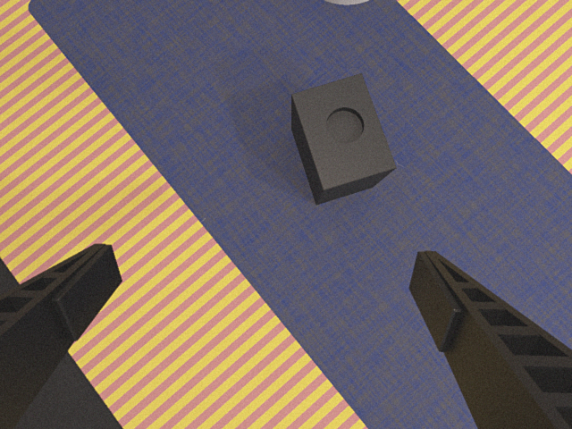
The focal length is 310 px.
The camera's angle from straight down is 7°.
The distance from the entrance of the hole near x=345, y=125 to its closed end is 0.6 cm.
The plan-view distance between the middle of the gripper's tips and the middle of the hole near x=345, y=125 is 10.6 cm.
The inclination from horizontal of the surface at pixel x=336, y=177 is 0°.
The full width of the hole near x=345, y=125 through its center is 2.7 cm.
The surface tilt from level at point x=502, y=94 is 0°.
